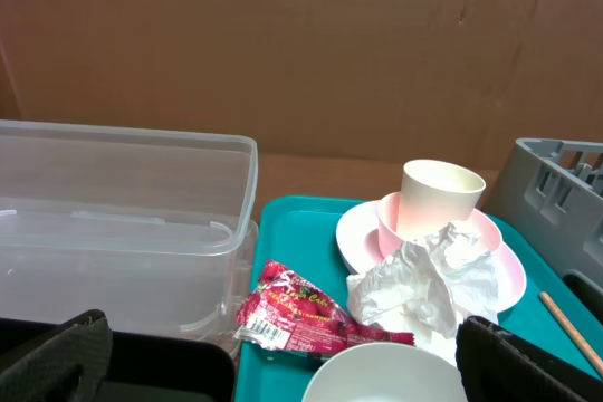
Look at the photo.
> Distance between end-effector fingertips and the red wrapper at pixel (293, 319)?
0.196 metres
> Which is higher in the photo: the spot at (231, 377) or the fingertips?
the fingertips
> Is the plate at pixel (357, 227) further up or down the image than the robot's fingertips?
up
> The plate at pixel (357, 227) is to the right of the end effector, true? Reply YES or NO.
YES
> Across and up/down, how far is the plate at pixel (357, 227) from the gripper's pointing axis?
right by 0.081 metres; down by 0.134 metres
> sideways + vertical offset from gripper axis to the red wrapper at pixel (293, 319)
right by 0.006 metres; down by 0.134 metres
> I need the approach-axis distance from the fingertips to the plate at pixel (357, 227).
0.286 metres
